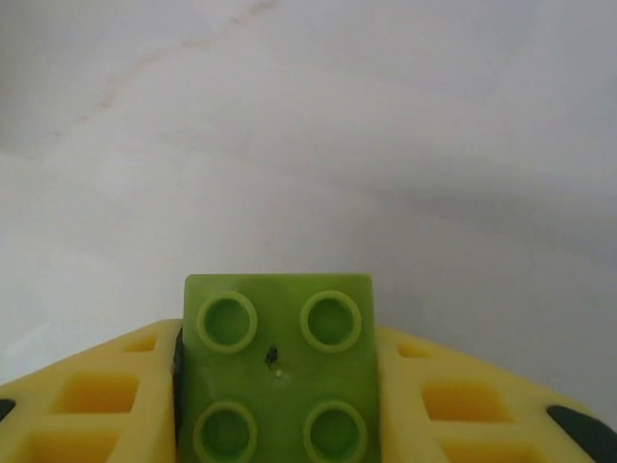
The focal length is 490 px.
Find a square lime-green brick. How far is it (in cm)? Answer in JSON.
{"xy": [281, 392], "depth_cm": 7.5}
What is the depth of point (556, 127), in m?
0.136
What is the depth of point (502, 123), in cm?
13.9
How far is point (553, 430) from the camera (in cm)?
5.8
